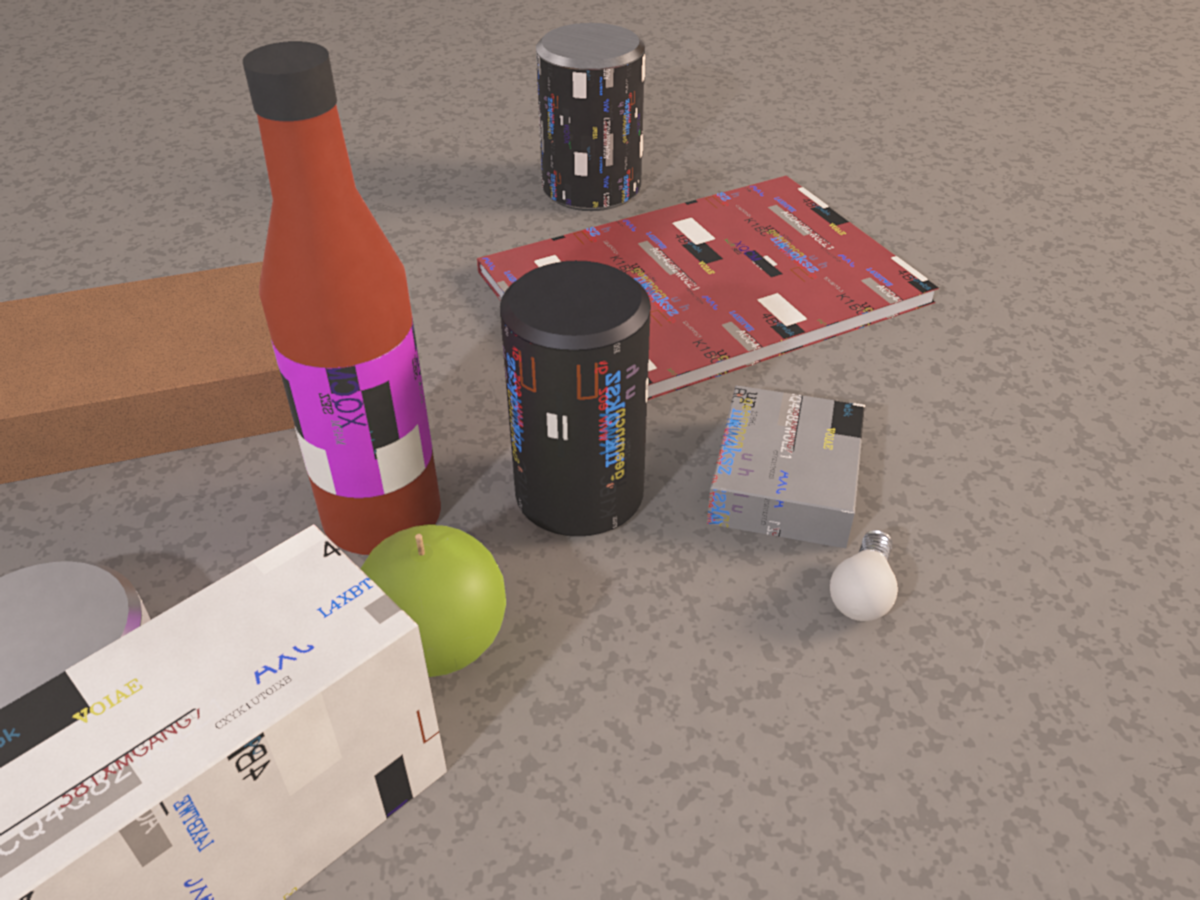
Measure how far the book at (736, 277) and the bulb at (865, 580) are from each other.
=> approx. 26.7 cm
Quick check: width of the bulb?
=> approx. 2.7 cm
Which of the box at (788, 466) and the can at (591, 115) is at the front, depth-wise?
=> the box
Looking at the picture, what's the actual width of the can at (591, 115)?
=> approx. 7.1 cm
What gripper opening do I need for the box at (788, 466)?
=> approx. 6.8 cm
